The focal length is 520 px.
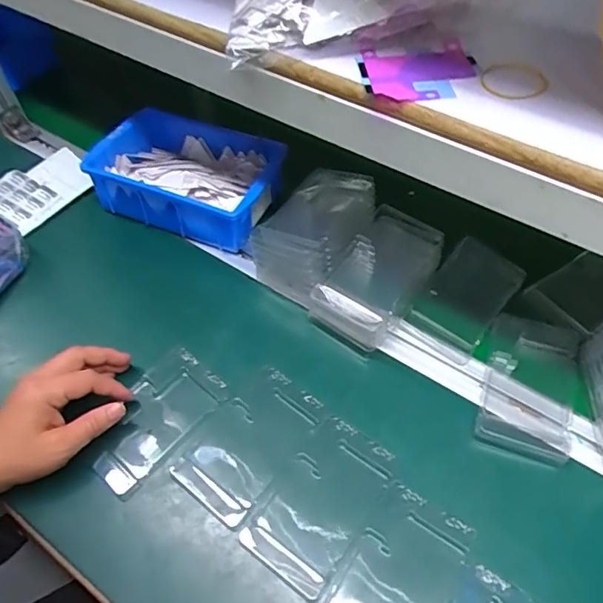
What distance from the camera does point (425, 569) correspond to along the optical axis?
37.8 centimetres

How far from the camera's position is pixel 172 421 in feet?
1.481

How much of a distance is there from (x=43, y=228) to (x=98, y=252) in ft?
0.226

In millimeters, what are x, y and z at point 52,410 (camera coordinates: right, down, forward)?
(-191, 84, 398)

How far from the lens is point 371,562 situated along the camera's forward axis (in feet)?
1.255

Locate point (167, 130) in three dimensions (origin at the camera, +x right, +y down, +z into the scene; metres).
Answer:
(-0.156, -0.199, 0.602)

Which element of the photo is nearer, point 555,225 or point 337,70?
point 555,225

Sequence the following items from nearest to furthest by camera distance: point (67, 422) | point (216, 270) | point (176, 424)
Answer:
point (67, 422) < point (176, 424) < point (216, 270)

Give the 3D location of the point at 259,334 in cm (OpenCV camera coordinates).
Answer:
(-4.0, 3.2, 49.9)

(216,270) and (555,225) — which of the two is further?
(216,270)

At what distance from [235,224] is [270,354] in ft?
0.458

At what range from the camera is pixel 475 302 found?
0.534 m

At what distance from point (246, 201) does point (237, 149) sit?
0.103 metres

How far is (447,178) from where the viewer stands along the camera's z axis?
0.361 m

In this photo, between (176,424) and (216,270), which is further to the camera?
(216,270)

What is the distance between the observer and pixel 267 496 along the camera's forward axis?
0.412 meters

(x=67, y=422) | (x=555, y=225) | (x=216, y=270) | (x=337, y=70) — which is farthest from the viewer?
(x=216, y=270)

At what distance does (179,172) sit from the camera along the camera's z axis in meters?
0.578

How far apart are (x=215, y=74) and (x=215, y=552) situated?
360 millimetres

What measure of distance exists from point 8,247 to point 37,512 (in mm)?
273

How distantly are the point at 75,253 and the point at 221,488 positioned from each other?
1.053ft

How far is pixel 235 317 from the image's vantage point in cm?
51.1

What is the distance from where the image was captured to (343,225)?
0.483m
